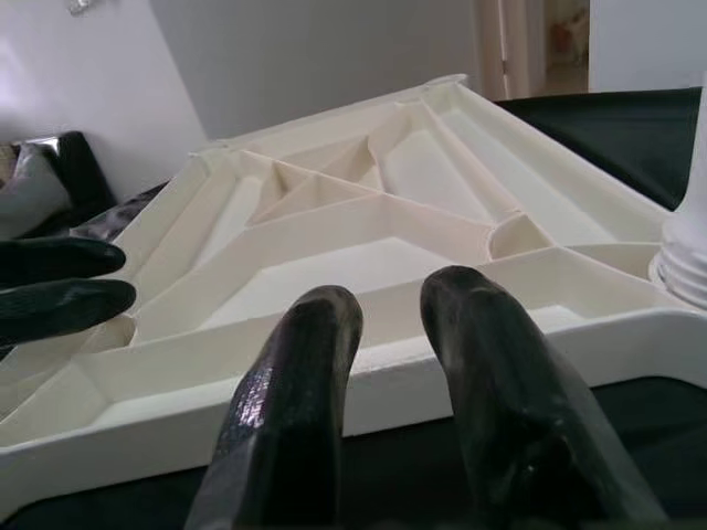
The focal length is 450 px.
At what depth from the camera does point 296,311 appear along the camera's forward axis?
8.0cm

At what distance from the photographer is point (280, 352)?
6.9 cm

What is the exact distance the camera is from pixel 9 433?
0.602 ft

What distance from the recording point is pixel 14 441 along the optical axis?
0.184 metres

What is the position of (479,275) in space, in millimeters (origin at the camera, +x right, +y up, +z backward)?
(26, -3, -92)

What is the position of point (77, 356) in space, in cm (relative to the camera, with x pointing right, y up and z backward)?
(-12.5, -4.4, -20.1)

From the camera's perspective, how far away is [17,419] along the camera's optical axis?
18.4 cm

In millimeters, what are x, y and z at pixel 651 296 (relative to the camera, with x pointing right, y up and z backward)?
(101, -12, -151)

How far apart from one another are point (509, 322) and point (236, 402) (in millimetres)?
43

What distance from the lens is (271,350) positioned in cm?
7.1

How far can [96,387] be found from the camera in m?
0.201

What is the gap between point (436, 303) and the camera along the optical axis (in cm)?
9.1

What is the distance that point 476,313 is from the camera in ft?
0.242

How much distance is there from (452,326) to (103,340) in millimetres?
192
